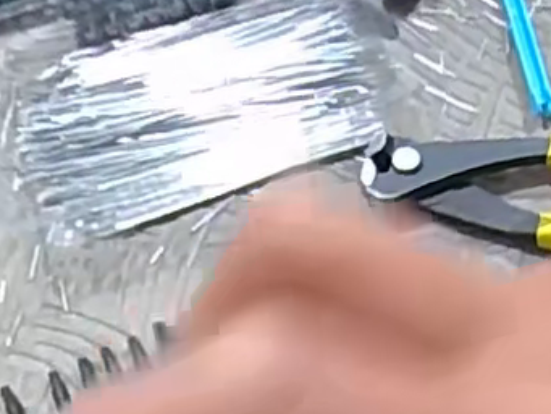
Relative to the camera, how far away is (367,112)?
1.202 feet

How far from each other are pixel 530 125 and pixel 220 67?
0.392 feet

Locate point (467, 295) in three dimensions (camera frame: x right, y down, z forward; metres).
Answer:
(0.027, 0.012, 0.136)

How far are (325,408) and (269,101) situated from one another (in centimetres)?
26.8

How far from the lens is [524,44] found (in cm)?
35.9

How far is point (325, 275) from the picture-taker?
13.4cm

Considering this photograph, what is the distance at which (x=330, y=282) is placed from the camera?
0.133 metres

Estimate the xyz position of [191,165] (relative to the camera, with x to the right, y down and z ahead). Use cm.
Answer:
(-2.8, -1.4, 37.4)

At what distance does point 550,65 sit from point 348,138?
80 mm

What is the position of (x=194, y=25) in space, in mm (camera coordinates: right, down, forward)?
(-28, -68, 396)

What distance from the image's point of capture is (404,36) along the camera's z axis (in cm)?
37.8

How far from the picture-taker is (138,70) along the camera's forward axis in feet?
1.297

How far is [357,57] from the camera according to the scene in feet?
1.242

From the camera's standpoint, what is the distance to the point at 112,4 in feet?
1.306

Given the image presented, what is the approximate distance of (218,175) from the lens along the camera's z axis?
369 millimetres
